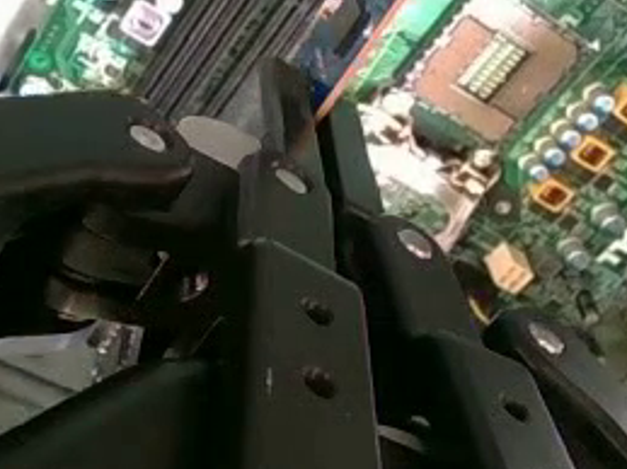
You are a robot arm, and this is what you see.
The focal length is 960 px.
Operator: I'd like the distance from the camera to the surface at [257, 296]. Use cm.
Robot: 9 centimeters.
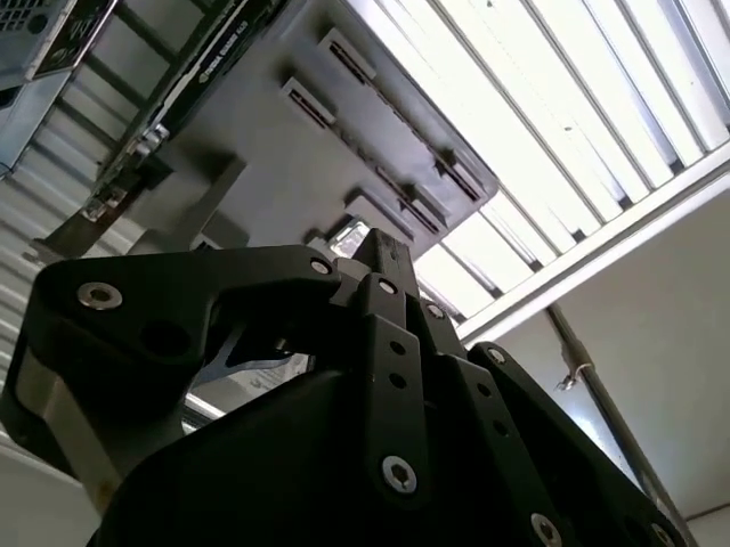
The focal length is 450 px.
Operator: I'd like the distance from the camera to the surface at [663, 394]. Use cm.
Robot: 114 centimeters.
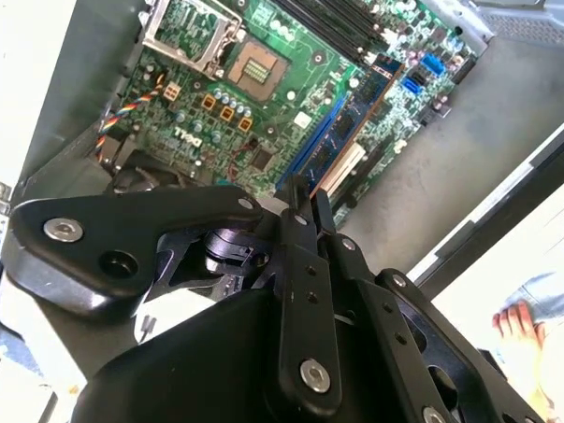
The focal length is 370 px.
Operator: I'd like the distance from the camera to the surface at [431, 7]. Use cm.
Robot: 30 centimeters.
